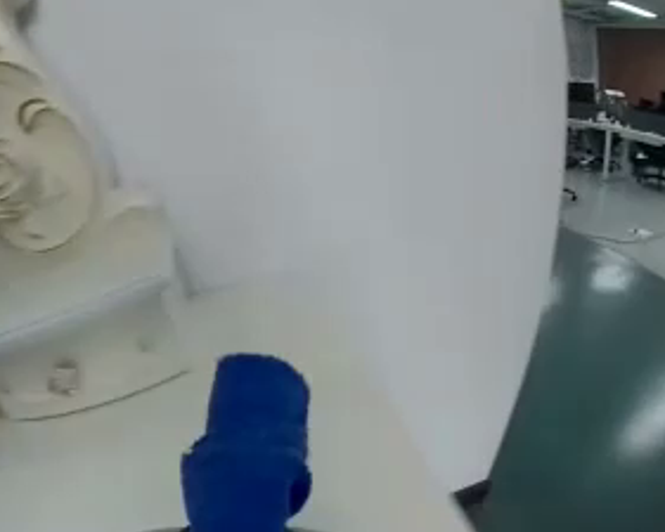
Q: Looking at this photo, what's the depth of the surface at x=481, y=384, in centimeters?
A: 61.6 cm.
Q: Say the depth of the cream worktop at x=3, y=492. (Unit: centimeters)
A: 14.3 cm.
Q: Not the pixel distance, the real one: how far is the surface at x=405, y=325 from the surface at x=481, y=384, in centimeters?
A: 24.0 cm.
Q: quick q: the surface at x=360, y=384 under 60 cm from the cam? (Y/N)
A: Y.
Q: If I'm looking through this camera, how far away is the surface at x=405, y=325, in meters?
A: 0.496 m.
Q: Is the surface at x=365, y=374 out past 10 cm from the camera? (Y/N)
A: Y.
